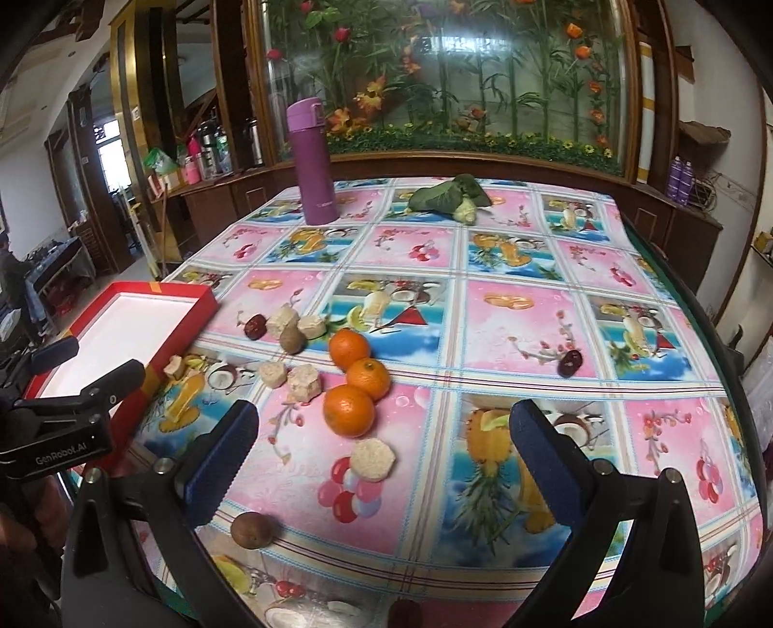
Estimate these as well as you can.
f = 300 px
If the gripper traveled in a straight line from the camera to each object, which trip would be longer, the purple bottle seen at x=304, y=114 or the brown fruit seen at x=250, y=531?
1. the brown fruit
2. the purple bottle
2
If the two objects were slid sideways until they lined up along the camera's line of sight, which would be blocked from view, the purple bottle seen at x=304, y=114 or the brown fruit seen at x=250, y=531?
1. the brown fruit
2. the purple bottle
2
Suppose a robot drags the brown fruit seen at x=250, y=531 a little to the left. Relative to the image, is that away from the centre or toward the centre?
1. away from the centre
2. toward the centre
1
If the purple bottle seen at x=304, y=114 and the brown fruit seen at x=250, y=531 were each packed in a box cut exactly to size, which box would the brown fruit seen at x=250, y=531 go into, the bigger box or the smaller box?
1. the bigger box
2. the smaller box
2
